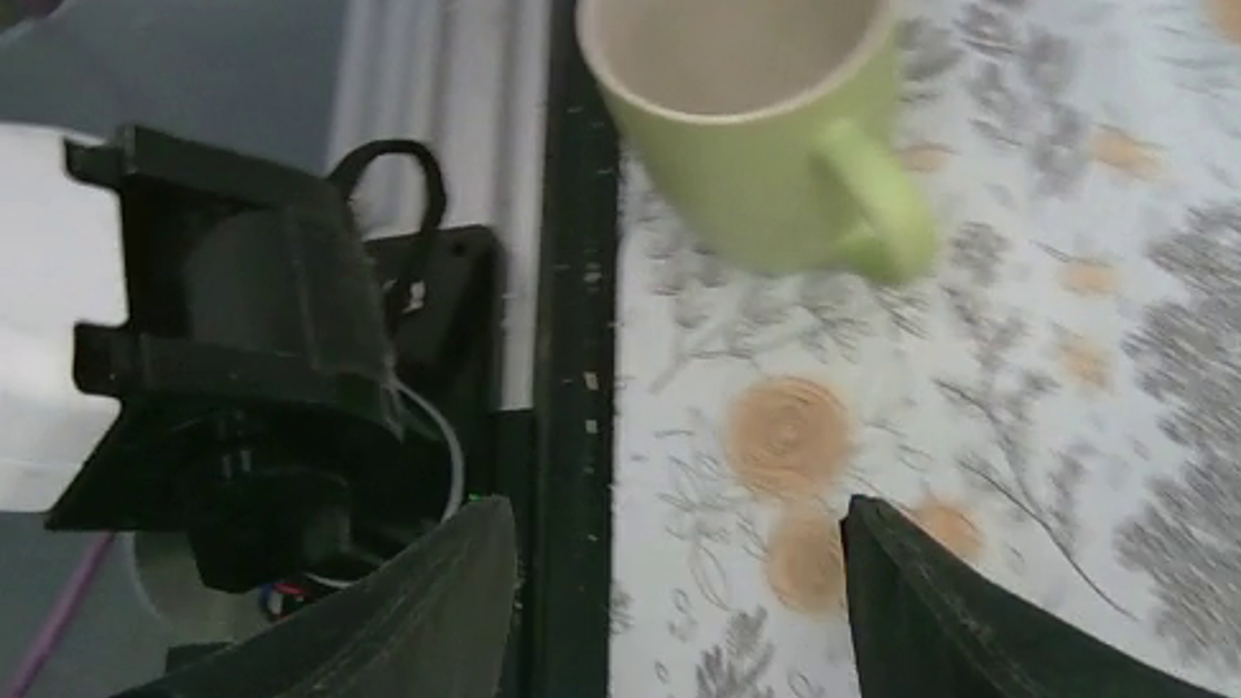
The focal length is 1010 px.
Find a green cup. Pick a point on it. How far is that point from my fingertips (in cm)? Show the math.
Where the fingertips would meet: pixel (677, 519), depth ≈ 14.9 cm
Green cup: pixel (740, 3), depth ≈ 28.5 cm
Forward = object depth - fingertip depth = 28.5 - 14.9 = 13.6 cm
Right of the fingertips ≈ 1.7 cm
Down from the fingertips ≈ -13.0 cm
Straight-line distance = √(forward² + right² + down²) = √(13.6² + 1.7² + (-13.0)²) = 18.9 cm
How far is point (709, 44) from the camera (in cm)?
28.8
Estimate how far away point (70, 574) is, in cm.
35.3
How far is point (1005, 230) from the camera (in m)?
0.321
